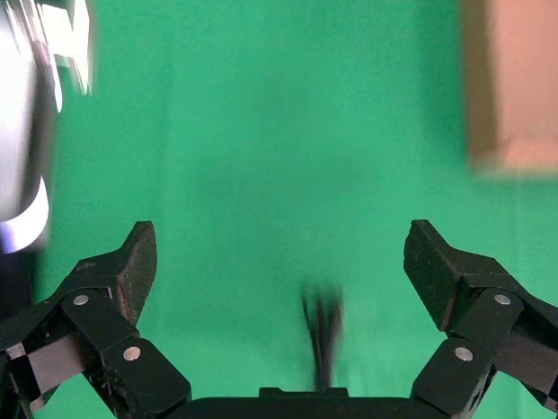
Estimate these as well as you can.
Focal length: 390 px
Q1. I need the actual distance from the spot at pixel <365, 226> to the spot at pixel <220, 164>, not the on-screen one. No need to be exact. Reply in plain English.
A1. About 141 mm apart.

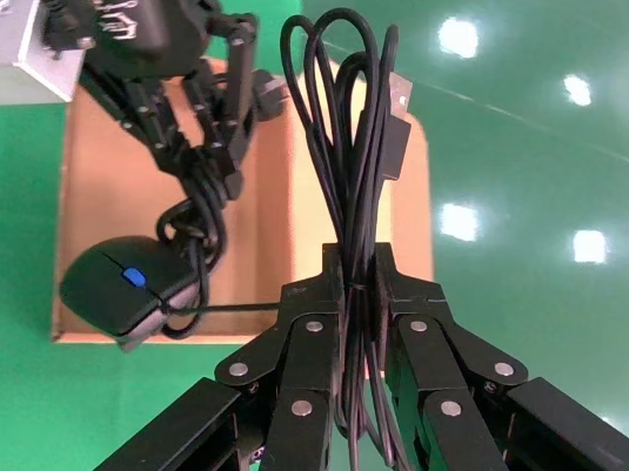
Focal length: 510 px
Q2. I need the actual distance from the spot at pixel <191, 181> to the spot at pixel <24, 209>, not the on-screen one. No need to be exact. Reply in plain English.
A2. About 171 mm apart.

